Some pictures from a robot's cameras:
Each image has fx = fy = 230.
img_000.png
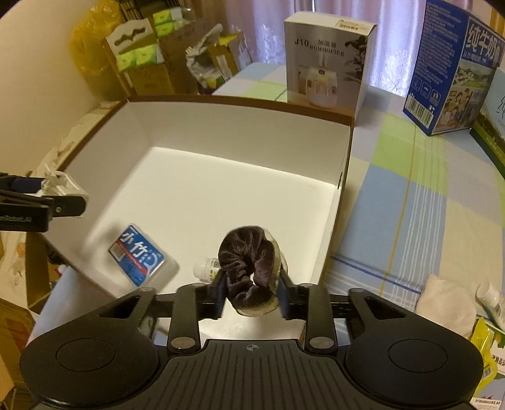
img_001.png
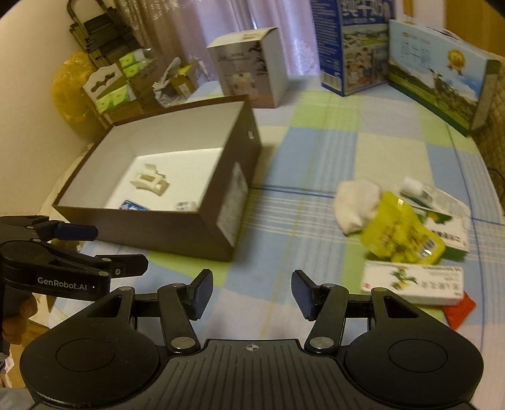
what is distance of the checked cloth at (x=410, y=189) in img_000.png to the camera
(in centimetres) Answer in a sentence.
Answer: I'd say 28.7 centimeters.
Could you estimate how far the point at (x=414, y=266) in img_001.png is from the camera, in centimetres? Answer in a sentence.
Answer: The depth is 20.9 centimeters.
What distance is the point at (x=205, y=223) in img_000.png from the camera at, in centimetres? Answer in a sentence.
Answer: The point at (x=205, y=223) in img_000.png sits about 29.3 centimeters away.
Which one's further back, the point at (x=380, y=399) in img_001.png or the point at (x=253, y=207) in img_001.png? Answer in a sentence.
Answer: I'd go with the point at (x=253, y=207) in img_001.png.
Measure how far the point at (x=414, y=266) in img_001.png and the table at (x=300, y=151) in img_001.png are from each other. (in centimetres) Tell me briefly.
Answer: Approximately 27.2 centimeters.
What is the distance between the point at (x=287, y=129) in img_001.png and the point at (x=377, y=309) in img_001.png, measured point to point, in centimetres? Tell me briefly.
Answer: Somewhere around 43.0 centimeters.
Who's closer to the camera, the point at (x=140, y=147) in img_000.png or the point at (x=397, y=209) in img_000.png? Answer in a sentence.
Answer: The point at (x=397, y=209) in img_000.png is closer.
